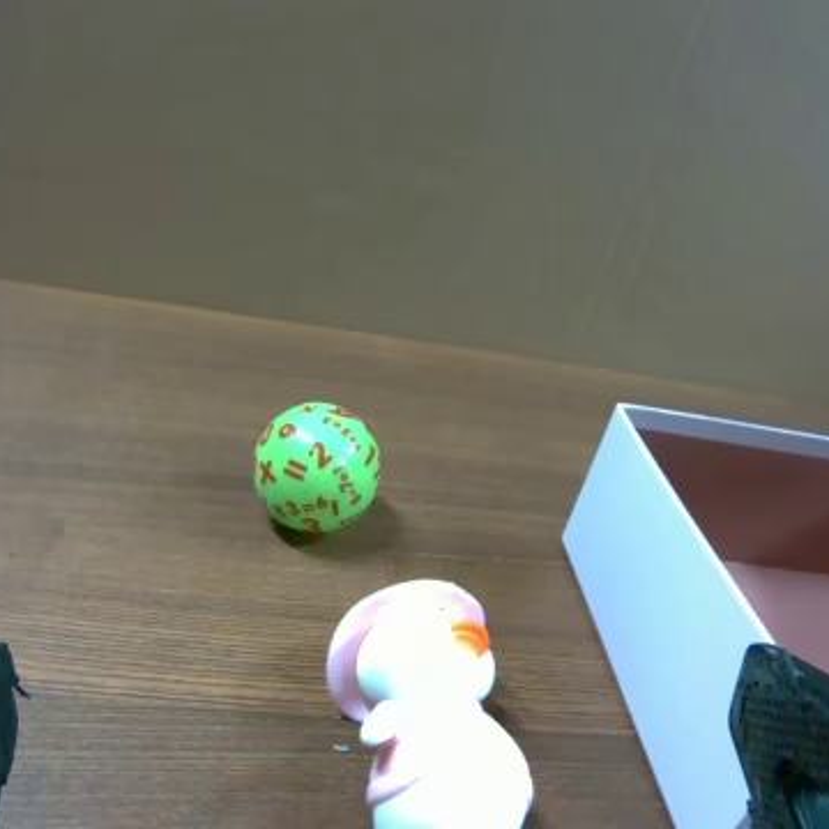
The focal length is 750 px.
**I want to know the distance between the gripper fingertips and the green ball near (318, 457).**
10.2 in

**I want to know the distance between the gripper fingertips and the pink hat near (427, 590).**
8.1 in

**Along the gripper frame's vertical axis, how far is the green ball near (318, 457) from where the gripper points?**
down by 3.9 in

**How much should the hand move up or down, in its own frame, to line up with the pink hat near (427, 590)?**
down by 4.7 in

